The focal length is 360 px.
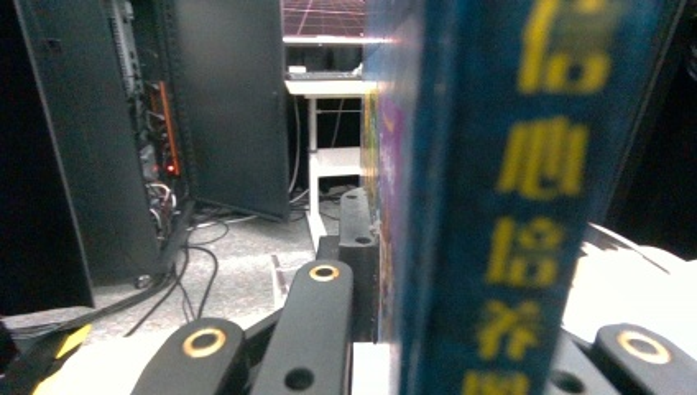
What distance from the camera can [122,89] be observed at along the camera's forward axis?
112.5cm

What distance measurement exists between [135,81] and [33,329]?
1.009 metres

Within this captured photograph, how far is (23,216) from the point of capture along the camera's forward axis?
3.184 feet

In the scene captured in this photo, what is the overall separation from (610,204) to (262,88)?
1428 mm

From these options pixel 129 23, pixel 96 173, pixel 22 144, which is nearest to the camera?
pixel 22 144

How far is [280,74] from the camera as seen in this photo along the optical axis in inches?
54.48

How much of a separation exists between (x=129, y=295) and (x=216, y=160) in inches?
27.80

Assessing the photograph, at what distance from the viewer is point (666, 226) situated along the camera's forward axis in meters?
1.255

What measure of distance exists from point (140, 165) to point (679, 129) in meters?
1.847

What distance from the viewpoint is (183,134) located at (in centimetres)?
173.4

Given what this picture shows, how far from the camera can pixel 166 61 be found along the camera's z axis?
1589mm

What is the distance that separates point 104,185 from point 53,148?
30.3 centimetres

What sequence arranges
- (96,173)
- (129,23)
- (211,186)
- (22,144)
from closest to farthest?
(22,144), (96,173), (129,23), (211,186)

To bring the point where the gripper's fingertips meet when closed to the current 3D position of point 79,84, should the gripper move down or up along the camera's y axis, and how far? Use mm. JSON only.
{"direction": "up", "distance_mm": 355}

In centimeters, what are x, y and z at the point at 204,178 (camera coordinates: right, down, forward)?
(-74.0, -10.0, 182.2)

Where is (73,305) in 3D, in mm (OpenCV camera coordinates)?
(-864, 335, 1106)

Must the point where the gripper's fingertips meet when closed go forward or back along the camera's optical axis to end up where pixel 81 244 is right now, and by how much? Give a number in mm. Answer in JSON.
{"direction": "forward", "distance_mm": 930}

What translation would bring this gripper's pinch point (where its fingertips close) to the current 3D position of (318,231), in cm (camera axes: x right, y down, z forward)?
(-16.4, 15.6, 165.6)

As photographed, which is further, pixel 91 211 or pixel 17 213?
pixel 91 211

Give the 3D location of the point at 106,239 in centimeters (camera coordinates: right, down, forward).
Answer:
(-88.2, 15.0, 128.3)

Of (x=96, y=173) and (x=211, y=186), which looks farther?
(x=211, y=186)

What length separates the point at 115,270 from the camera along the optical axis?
1.338 metres

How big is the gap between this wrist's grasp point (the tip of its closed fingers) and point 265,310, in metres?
1.315

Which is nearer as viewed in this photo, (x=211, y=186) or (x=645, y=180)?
(x=645, y=180)

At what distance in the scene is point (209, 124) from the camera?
1.667m

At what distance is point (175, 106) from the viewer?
167.3 centimetres

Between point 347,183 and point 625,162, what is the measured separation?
1.422m
